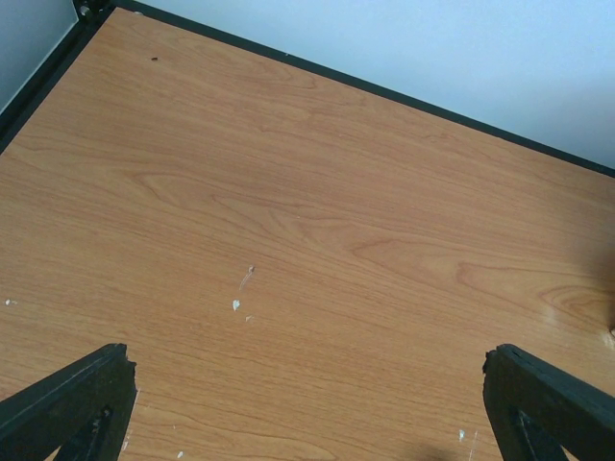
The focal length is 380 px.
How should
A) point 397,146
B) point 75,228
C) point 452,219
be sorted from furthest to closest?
point 397,146, point 452,219, point 75,228

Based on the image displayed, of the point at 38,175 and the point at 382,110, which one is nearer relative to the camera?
the point at 38,175

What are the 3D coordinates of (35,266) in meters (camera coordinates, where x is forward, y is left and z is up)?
(0.278, 0.201, -0.026)

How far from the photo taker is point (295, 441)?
26.7 cm

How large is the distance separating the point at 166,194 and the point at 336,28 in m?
0.270

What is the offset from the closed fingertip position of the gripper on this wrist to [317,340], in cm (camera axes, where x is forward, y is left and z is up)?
(20.7, -0.9, -5.3)

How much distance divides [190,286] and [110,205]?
3.89 inches

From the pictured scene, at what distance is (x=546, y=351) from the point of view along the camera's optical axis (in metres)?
0.345

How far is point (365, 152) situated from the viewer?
0.401m

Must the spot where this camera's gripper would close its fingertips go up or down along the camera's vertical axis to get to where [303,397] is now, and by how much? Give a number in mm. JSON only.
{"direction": "down", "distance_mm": 89}

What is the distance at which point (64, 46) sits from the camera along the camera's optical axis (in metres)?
0.427

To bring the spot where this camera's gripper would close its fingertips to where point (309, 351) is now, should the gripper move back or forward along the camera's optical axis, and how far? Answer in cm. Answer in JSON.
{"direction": "forward", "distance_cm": 20.2}

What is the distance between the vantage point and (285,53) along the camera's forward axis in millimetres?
463

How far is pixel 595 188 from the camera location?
46.1cm

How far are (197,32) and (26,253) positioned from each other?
0.311 metres

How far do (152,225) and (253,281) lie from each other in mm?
97

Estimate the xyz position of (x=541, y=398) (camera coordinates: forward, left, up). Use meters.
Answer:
(0.072, -0.046, -0.032)

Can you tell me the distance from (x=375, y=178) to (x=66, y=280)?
0.289 metres

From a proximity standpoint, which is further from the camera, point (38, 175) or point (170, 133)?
point (170, 133)

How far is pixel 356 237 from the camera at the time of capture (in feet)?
1.155

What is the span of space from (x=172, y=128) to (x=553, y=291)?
0.412 meters

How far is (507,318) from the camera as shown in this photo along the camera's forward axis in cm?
35.1

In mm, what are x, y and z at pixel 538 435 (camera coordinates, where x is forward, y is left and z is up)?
(79, -50, -43)

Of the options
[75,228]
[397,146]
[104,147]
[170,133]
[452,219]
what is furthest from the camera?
[397,146]

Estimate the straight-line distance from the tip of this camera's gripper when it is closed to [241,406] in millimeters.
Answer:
201

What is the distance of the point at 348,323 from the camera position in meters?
0.314

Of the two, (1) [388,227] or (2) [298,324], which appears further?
(1) [388,227]
